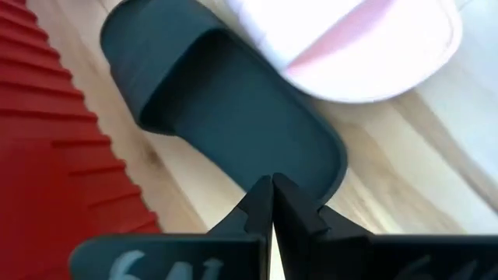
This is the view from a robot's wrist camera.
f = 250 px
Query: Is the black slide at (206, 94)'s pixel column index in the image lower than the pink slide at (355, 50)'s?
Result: Yes.
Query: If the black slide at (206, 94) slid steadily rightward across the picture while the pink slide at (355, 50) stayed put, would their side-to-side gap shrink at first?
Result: Yes.
